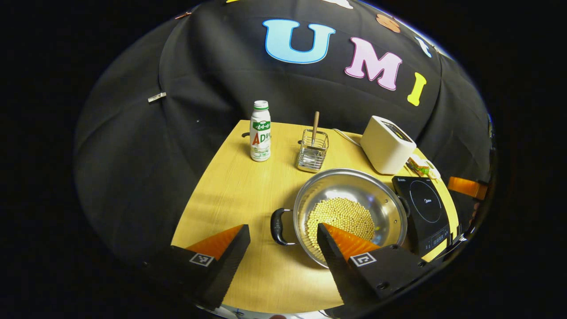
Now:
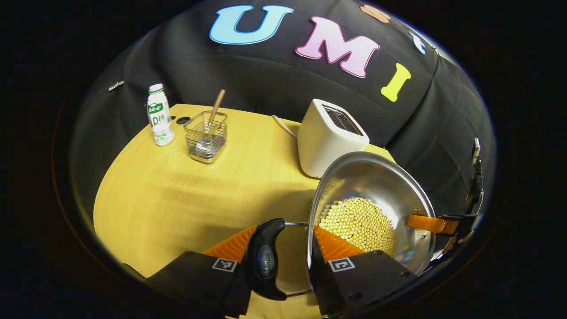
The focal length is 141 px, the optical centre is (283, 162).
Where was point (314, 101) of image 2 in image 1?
[374, 117]
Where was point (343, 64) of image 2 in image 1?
[379, 80]
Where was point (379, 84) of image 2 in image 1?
[405, 93]
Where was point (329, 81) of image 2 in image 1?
[371, 96]
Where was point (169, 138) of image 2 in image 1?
[269, 154]
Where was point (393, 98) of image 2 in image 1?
[416, 103]
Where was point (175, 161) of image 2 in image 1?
[285, 173]
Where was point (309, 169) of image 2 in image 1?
[380, 169]
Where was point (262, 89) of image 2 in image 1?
[321, 105]
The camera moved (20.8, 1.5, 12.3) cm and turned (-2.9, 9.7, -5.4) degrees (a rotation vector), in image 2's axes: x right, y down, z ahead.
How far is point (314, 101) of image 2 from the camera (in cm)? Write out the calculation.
Same point in image 1: (374, 117)
Lens distortion: too large to triangulate
Estimated depth ≈ 37.8 cm
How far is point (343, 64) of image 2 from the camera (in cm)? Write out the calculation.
Same point in image 1: (379, 80)
Lens distortion: too large to triangulate
Estimated depth ≈ 44.6 cm
